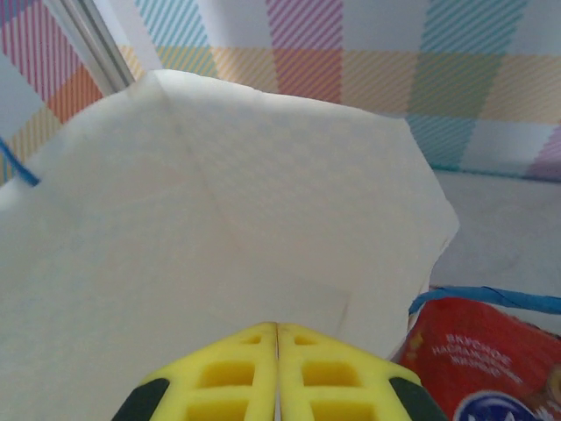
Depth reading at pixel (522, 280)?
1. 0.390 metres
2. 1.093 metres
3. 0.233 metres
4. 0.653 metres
1
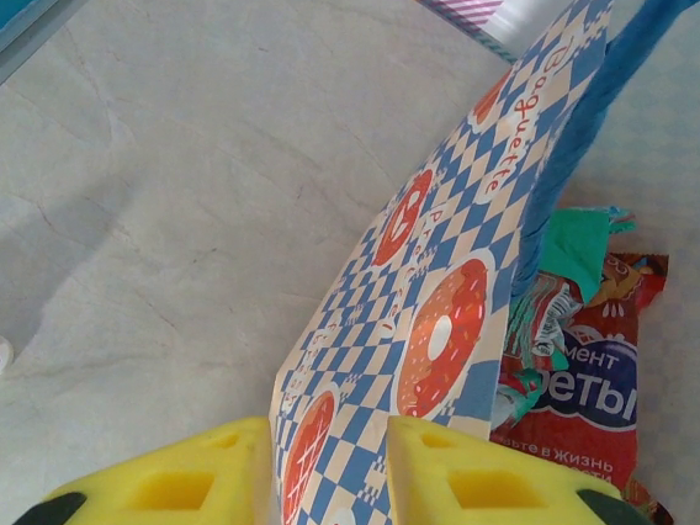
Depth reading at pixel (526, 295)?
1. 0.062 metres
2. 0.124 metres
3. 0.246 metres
3
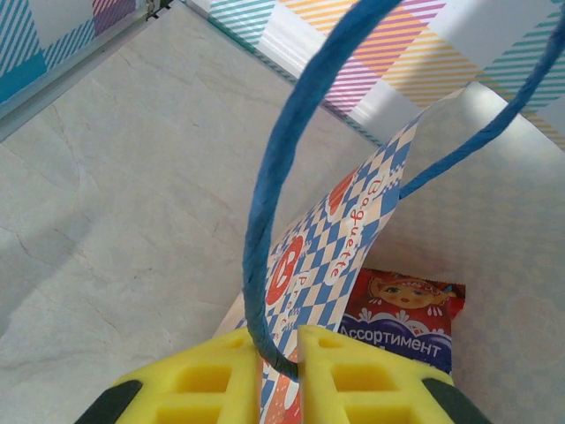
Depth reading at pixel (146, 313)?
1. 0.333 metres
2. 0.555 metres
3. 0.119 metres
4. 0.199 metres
1
